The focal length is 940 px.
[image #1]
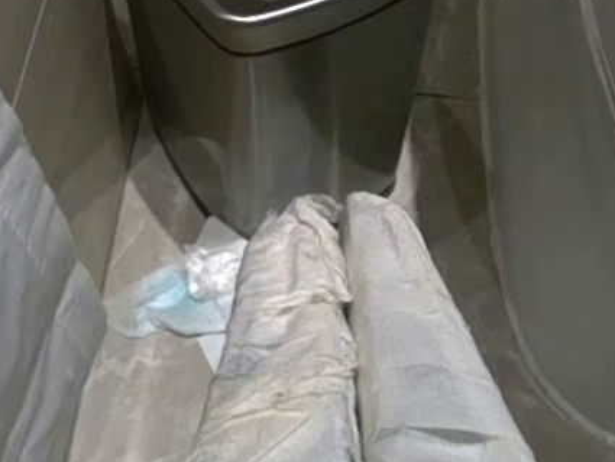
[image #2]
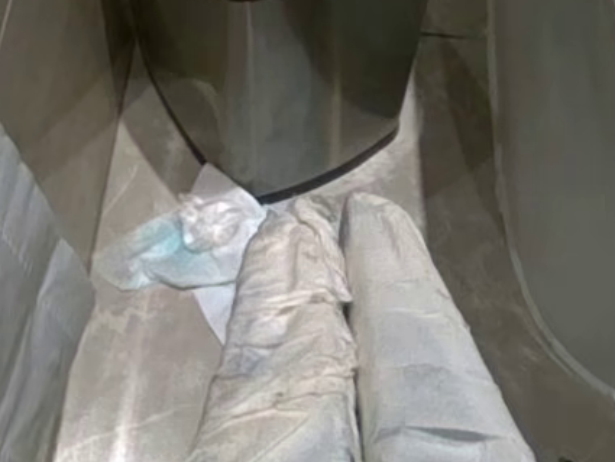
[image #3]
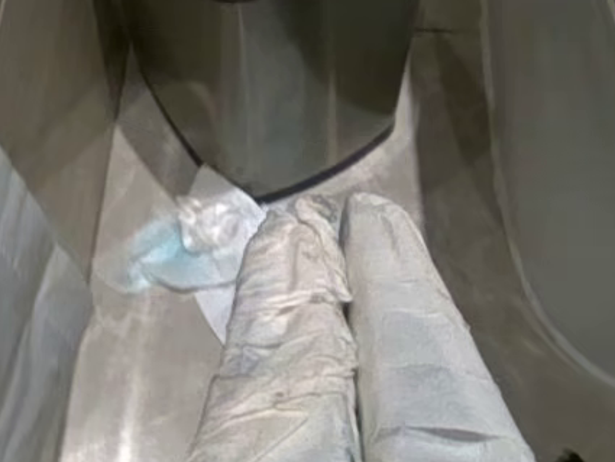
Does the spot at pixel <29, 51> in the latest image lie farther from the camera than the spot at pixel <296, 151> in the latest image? No
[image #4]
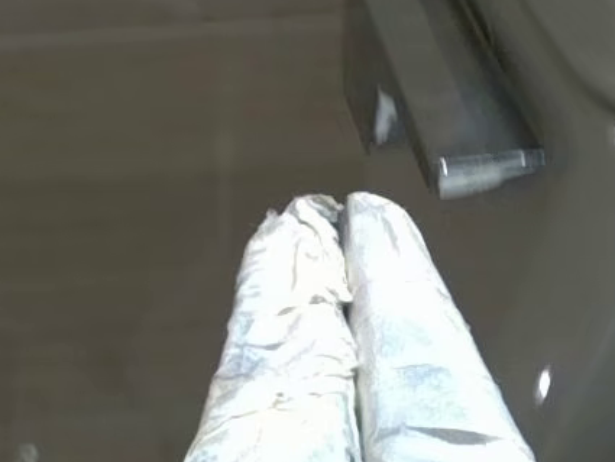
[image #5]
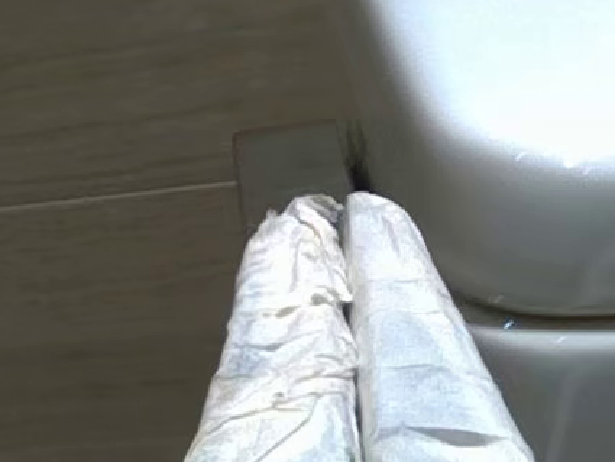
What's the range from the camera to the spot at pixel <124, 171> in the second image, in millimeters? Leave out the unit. 800
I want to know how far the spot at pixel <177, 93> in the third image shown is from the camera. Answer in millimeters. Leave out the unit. 704
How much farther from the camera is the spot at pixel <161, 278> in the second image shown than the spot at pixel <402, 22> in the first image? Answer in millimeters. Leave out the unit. 130
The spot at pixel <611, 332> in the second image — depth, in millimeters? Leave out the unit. 641
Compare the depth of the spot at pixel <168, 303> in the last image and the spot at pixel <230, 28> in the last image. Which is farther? spot at pixel <168, 303> in the last image
